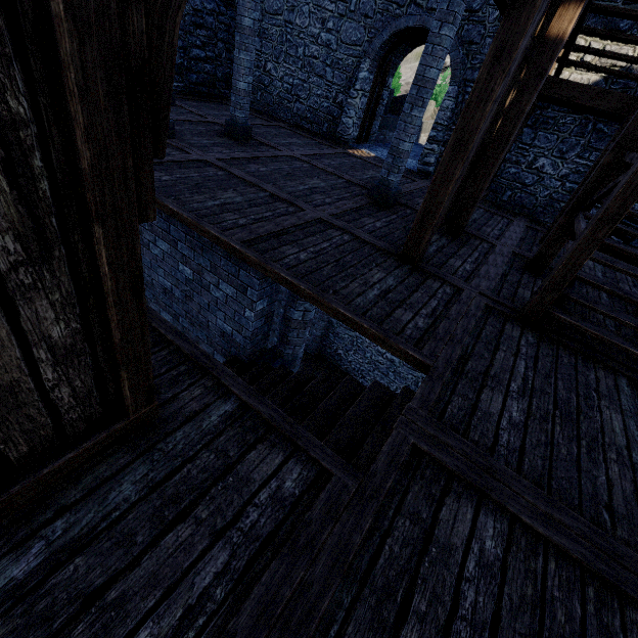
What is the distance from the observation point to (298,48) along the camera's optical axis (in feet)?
39.3

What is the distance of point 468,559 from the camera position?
6.56 ft

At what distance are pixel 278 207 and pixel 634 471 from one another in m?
5.62

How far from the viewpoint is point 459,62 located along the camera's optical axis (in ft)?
31.2

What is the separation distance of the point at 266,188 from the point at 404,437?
210 inches

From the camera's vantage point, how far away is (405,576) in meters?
1.85

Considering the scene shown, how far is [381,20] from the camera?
10.2m

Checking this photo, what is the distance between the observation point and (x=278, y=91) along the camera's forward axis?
1307 cm

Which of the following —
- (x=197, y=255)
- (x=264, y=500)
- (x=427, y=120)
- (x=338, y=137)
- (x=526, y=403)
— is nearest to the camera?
(x=264, y=500)

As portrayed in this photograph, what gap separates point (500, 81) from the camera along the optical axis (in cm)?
368

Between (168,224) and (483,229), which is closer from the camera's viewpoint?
(168,224)

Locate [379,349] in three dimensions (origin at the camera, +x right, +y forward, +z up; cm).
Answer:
(284, 1535, -141)

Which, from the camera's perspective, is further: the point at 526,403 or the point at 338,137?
the point at 338,137

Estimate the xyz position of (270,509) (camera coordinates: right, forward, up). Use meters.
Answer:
(-0.29, 1.94, -1.13)

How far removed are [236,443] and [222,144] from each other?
808 centimetres

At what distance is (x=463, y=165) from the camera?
423 cm

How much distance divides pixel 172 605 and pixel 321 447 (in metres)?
1.14

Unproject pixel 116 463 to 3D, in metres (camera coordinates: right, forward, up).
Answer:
(-1.20, 1.93, -0.86)

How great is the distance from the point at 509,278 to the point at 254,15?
26.6 feet

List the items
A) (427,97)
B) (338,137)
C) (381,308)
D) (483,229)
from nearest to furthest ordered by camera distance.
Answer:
(381,308)
(427,97)
(483,229)
(338,137)

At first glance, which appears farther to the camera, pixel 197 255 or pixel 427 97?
pixel 427 97

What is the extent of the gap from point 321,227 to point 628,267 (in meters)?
4.48

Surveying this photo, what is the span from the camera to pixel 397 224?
259 inches
